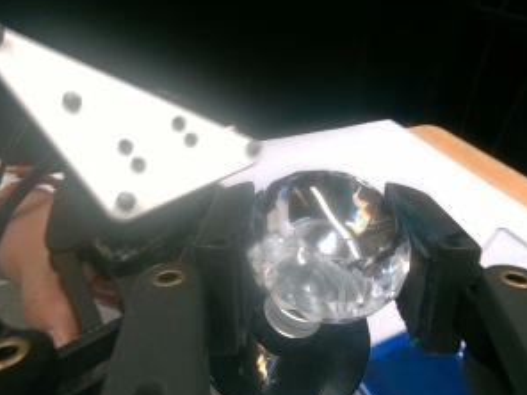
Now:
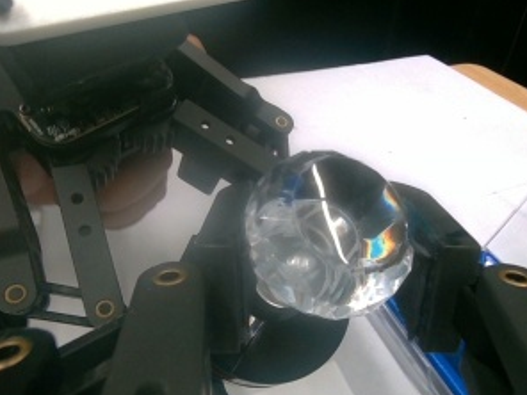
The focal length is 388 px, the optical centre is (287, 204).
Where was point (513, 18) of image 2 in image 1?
[471, 71]
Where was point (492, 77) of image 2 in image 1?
[447, 139]
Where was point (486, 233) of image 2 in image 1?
hidden
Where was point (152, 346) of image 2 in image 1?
on the gripper
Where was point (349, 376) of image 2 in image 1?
out of view
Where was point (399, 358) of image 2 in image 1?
out of view
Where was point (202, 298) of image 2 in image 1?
on the gripper
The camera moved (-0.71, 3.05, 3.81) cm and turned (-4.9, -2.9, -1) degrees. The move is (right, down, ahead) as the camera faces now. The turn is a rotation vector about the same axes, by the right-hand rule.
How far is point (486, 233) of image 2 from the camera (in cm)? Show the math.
Match in image 1: hidden, so can't triangulate
Estimated depth ≈ 28.4 cm
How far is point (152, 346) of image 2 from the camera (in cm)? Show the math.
Match in image 1: it moves with the camera, so can't triangulate
Estimated depth ≈ 5.4 cm
